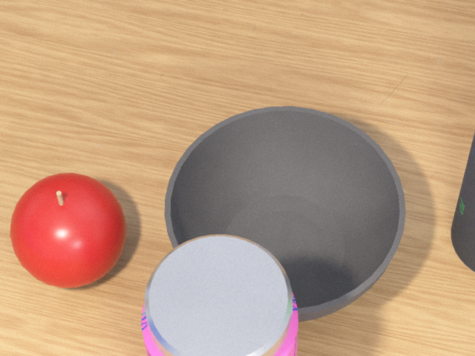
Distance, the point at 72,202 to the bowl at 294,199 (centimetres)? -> around 12.6 cm
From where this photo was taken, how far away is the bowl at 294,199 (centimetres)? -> around 71.0 cm
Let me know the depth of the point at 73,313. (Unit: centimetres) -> around 68.3 cm
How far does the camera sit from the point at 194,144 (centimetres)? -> around 67.6 cm
